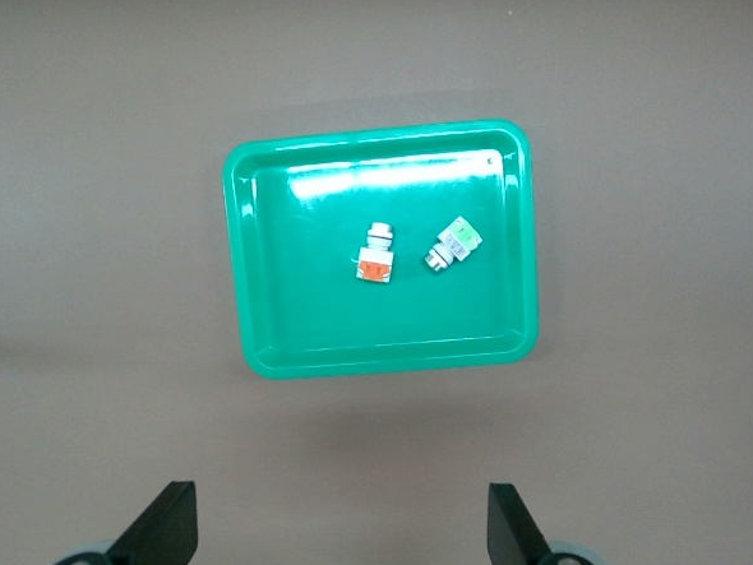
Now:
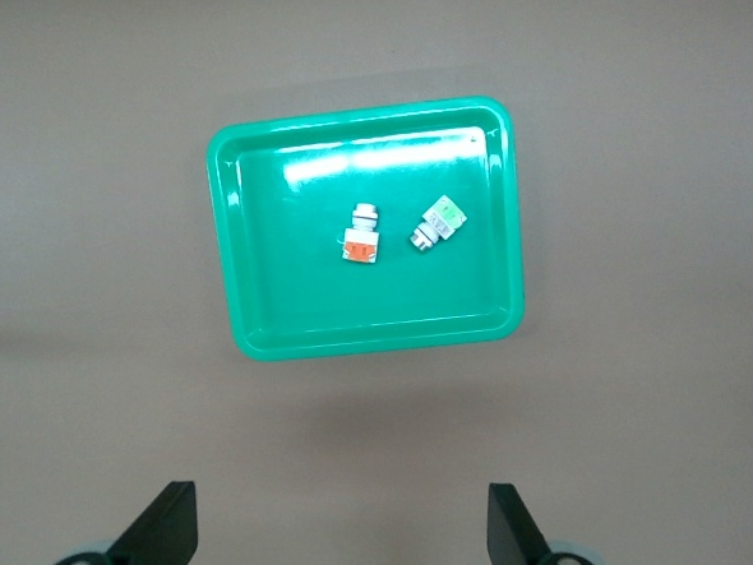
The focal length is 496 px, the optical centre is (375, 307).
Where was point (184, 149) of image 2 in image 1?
[200, 164]
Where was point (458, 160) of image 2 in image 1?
[474, 181]
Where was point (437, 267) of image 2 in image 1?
[451, 288]
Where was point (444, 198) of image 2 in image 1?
[460, 219]
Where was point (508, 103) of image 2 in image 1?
[526, 127]
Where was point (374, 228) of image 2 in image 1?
[389, 248]
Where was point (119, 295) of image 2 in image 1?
[129, 308]
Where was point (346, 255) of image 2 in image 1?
[360, 274]
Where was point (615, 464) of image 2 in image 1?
[627, 492]
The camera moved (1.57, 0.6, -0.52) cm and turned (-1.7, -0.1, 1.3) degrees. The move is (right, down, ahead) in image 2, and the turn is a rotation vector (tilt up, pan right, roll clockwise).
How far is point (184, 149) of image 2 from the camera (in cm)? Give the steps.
Same point in image 1: (200, 164)
Lens distortion: small
Without the rotation = (200, 164) rotated by (1.7, 0.1, -1.3) degrees = (196, 152)
Shift in x = 196 - 184 = 12 px
Pixels from centre = 196 - 375 = -179 px
Depth = (focal length × move right - pixels from centre × move ahead) / shift = (496 × 1.57 - (-179) × (-0.52)) / 12 = (778.72 - 93.08) / 12 = 685.64 / 12 = 57.1 cm
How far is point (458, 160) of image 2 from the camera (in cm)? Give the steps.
Same point in image 1: (474, 181)
Lens distortion: small
Without the rotation = (474, 181) rotated by (1.7, 0.1, -1.3) degrees = (473, 163)
Shift in x = 473 - 458 = 15 px
Pixels from centre = 473 - 375 = 98 px
Depth = (focal length × move right - pixels from centre × move ahead) / shift = (496 × 1.57 - 98 × (-0.52)) / 15 = (778.72 - (-50.96)) / 15 = 829.68 / 15 = 55.3 cm
